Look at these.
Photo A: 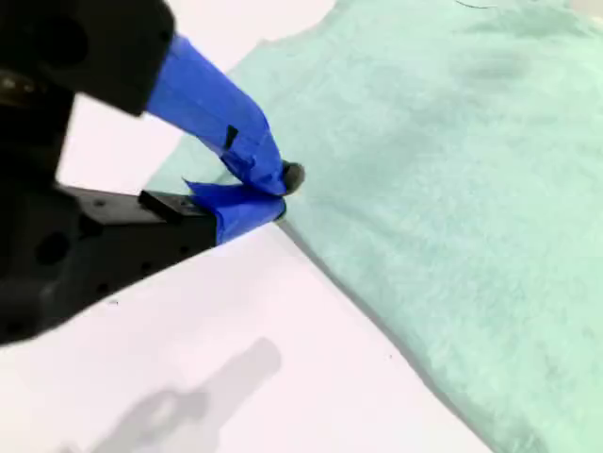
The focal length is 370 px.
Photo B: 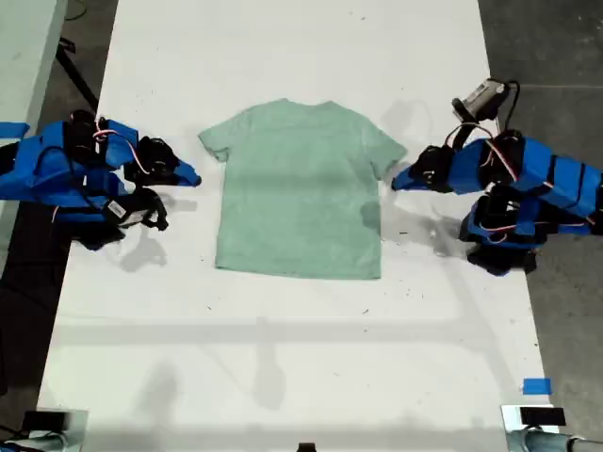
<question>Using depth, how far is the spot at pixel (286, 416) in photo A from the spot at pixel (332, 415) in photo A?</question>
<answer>0.019 m.</answer>
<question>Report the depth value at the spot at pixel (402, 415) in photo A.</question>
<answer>0.134 m.</answer>
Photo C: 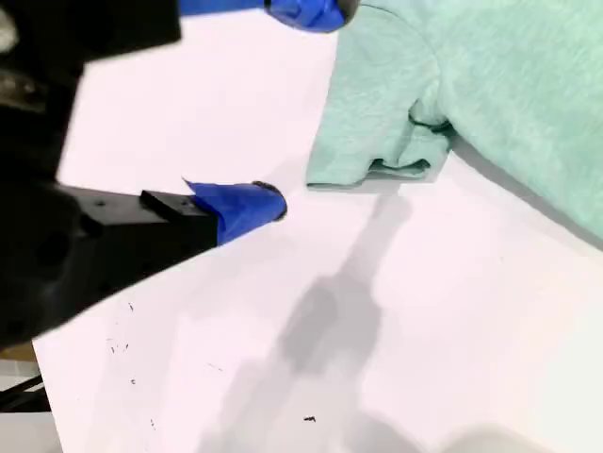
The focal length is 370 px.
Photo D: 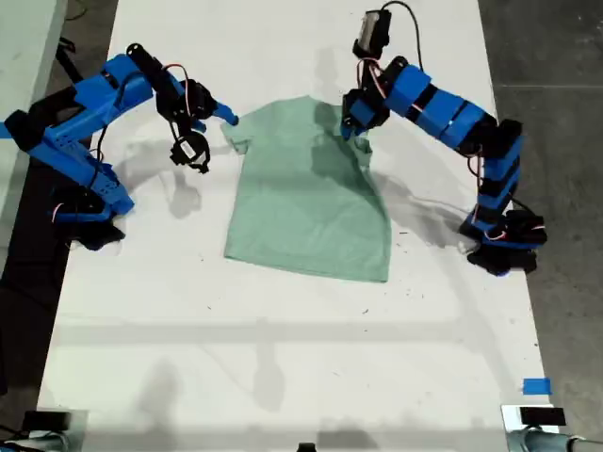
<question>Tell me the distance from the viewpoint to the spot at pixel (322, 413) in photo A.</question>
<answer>0.143 m.</answer>
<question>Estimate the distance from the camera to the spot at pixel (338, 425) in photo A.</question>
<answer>0.139 m.</answer>
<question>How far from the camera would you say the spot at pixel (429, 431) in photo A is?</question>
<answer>0.129 m.</answer>
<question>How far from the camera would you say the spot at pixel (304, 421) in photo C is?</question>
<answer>0.143 m.</answer>
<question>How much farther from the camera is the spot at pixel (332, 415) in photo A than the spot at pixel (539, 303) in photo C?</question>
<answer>0.037 m.</answer>
